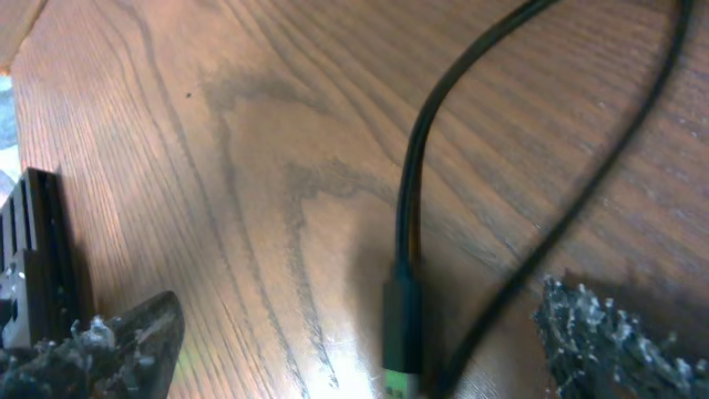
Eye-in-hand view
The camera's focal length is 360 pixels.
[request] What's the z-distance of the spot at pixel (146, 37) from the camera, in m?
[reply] ~0.289 meters
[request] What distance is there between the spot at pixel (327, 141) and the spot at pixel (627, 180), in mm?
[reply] ~106 millimeters
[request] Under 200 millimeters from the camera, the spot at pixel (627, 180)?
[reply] yes
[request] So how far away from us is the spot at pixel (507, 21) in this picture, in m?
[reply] ~0.126 meters
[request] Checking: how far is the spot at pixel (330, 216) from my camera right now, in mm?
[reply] ~145 millimeters
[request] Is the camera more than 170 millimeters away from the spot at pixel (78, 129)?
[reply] yes
